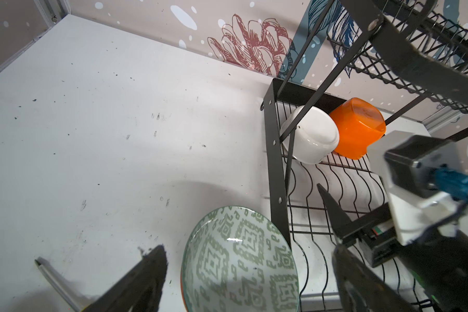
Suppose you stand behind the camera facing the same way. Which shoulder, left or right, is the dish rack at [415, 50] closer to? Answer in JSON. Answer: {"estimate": "right"}
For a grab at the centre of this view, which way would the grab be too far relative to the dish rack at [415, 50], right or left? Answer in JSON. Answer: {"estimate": "left"}
